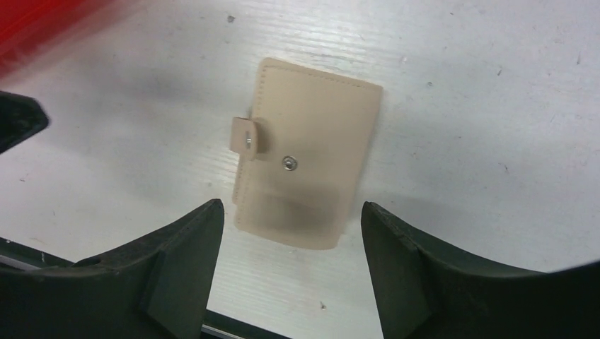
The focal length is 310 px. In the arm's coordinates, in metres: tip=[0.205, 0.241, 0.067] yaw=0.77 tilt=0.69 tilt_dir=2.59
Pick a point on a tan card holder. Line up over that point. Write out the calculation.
Tan card holder: pixel (304, 169)
Where the gripper would land: (309, 180)
Error right in the image ≈ -0.003 m
Error up in the image ≈ 0.007 m
Image right, in the arm's axes = (cos(yaw), sin(yaw)) = (cos(0.77), sin(0.77)) = (0.718, 0.696)
Image up, in the arm's axes = (-sin(yaw), cos(yaw)) = (-0.696, 0.718)
Move = error right · image right + error up · image up = -0.003 · (0.718, 0.696) + 0.007 · (-0.696, 0.718) = (-0.007, 0.003) m
Target = tip + move = (0.205, 0.241) + (-0.007, 0.003) = (0.198, 0.244) m
Distance to move = √((-0.007)² + 0.003²) = 0.008 m
Lined up already (within 0.02 m)? 0.008 < 0.02, so yes
